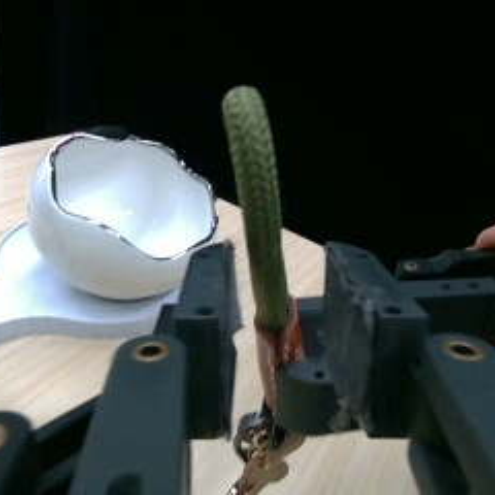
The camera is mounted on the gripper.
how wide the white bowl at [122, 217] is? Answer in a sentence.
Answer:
Width-wise, the white bowl at [122, 217] comes in at 129 millimetres.
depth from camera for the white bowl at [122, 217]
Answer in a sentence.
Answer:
Along the camera's viewing axis, the white bowl at [122, 217] is 368 millimetres out.
